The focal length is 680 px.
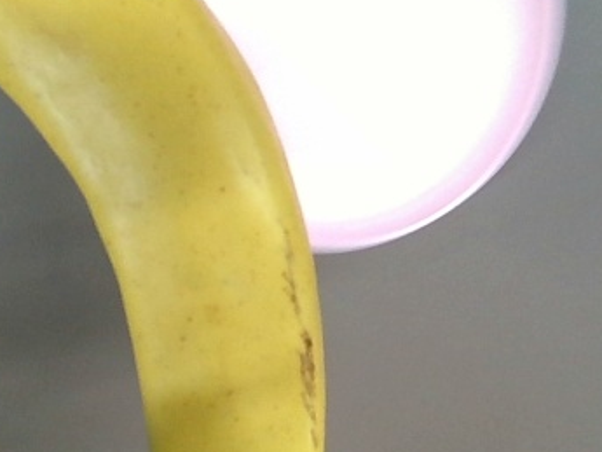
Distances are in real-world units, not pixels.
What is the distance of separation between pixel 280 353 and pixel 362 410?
0.294 metres

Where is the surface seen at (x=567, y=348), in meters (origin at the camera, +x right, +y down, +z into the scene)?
(0.156, 0.072, 0.394)

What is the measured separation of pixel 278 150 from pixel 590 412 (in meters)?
0.374

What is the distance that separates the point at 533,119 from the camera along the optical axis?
319mm

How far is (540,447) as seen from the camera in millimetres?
419

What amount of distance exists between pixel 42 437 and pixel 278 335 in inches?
12.42

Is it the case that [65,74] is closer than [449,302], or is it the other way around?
[65,74]

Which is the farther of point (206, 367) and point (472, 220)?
point (472, 220)

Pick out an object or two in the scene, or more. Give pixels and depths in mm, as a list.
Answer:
- banana (194, 271): 110 mm

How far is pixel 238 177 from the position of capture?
10.7cm

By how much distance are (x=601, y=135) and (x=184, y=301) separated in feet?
0.989

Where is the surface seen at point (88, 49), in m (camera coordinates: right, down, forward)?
(-0.031, -0.026, 0.099)

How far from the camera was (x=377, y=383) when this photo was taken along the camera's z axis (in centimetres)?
38.8

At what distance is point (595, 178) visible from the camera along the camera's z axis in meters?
0.359

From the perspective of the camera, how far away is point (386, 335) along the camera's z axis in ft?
1.240

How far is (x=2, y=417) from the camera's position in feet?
1.211

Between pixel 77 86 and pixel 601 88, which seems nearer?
pixel 77 86

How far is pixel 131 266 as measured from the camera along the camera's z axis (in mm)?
111
